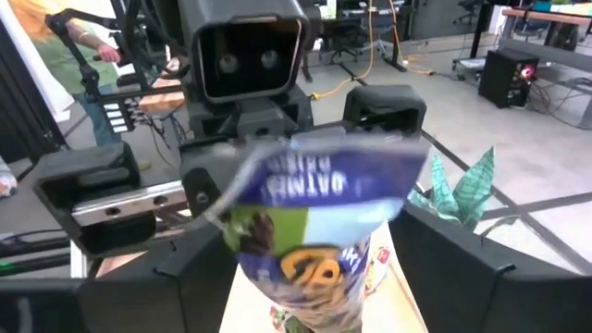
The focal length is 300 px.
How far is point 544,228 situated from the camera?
1.704 m

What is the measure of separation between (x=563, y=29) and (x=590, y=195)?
1901mm

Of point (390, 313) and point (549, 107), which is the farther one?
point (549, 107)

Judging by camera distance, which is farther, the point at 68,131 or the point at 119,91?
the point at 68,131

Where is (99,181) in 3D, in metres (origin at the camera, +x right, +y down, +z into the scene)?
(-0.084, 0.007, 0.130)

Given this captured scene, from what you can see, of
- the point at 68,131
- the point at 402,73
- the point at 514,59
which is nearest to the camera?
the point at 514,59

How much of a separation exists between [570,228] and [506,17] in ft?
8.977

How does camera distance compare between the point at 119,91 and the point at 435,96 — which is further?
the point at 435,96

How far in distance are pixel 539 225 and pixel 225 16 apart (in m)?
2.199

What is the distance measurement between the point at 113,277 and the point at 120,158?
0.076 m

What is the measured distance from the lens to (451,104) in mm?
3263

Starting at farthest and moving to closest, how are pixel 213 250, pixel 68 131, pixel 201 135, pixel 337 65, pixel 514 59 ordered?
1. pixel 337 65
2. pixel 68 131
3. pixel 514 59
4. pixel 201 135
5. pixel 213 250

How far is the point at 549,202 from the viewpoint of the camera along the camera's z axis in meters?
1.873

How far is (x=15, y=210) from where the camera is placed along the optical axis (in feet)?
7.589

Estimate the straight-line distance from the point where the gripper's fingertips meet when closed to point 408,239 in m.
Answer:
0.030

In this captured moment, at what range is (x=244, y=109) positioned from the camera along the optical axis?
5.67 inches

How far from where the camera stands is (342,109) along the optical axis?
3.409 meters

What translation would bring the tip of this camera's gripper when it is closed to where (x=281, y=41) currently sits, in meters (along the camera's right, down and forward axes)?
(-0.016, -0.072, 0.019)

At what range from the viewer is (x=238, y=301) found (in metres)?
0.545

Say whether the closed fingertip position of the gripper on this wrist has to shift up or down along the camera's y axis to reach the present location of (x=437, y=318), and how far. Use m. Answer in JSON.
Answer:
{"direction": "down", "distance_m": 0.022}

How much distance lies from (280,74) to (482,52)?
17.192ft

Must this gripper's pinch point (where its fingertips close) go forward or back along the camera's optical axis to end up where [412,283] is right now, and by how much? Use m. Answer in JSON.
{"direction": "back", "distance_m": 0.018}

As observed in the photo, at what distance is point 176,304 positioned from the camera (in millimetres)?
58

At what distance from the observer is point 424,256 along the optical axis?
0.085 m

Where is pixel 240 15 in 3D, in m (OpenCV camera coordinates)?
(-0.020, -0.057, 0.114)

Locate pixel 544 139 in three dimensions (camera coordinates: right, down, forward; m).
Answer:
(2.102, -0.221, 2.496)

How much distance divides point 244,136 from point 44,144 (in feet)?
1.764
